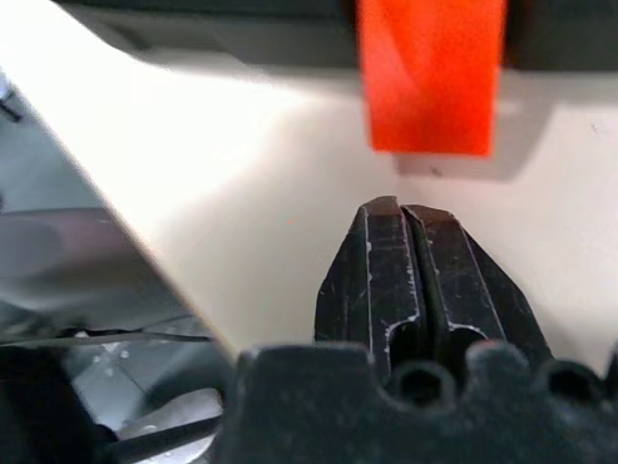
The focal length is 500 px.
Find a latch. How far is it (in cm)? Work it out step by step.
Pixel: (430, 54)
Edge pixels: (359, 55), (503, 55)
Apparent span = 503 − 359 = 144 px
Real span ≈ 2.5 cm
Distance from the camera = focal length × real span / apparent span = 500 × 2.5 / 144 = 8.7 cm
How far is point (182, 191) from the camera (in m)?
0.138
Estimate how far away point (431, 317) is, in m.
0.065
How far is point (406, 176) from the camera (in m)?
0.121
